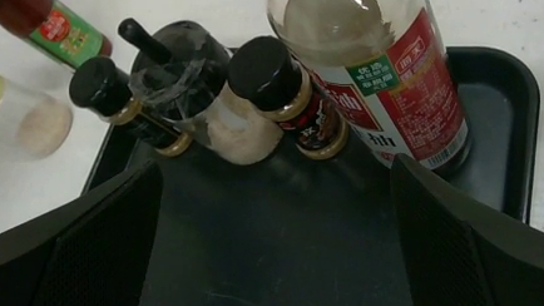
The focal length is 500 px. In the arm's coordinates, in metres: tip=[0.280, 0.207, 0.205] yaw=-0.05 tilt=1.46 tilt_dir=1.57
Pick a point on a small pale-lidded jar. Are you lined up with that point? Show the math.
Small pale-lidded jar: at (3, 105)
Where the gripper would land if it went straight down: (423, 288)
Error right in the picture ≈ -0.336 m
Error up in the picture ≈ 0.178 m
Picture right, in the arm's axes = (cos(yaw), sin(yaw)) = (cos(-0.05), sin(-0.05)) = (0.999, -0.050)
Picture up, in the arm's axes = (-sin(yaw), cos(yaw)) = (0.050, 0.999)
Move = error right × picture right + error up × picture up = -0.336 × (0.999, -0.050) + 0.178 × (0.050, 0.999) = (-0.327, 0.195) m
New position = tip + move = (0.280, 0.207) + (-0.327, 0.195) = (-0.047, 0.402) m
Distance to move = √((-0.327)² + 0.195²) = 0.381 m
Lined up (within 0.02 m)? 0.381 ≥ 0.02, so no
